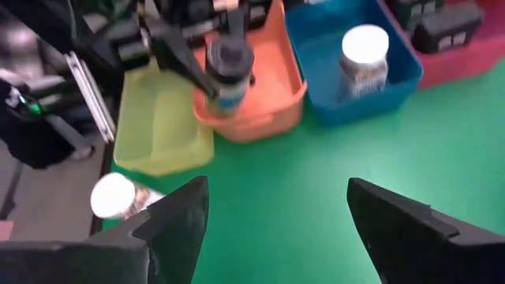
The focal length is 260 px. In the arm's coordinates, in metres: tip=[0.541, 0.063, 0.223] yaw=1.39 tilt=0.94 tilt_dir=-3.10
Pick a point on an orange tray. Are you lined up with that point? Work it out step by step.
Orange tray: pixel (260, 95)
Where the gripper would land if lowered vertically: (319, 256)
Offset right in the picture ≈ -0.061 m
Offset up in the picture ≈ 0.237 m
Picture right, in the arm's axes = (cos(yaw), sin(yaw)) = (cos(1.39), sin(1.39)) = (0.180, 0.984)
Picture up, in the arm's axes = (-sin(yaw), cos(yaw)) = (-0.984, 0.180)
Move = offset right × picture right + offset up × picture up = -0.061 × (0.180, 0.984) + 0.237 × (-0.984, 0.180) = (-0.244, -0.017) m
Goal = tip + move = (0.541, 0.063) + (-0.244, -0.017) = (0.297, 0.046) m
Length of the move = √((-0.244)² + (-0.017)²) = 0.245 m
Lined up (within 0.02 m)? 0.245 ≥ 0.02, so no
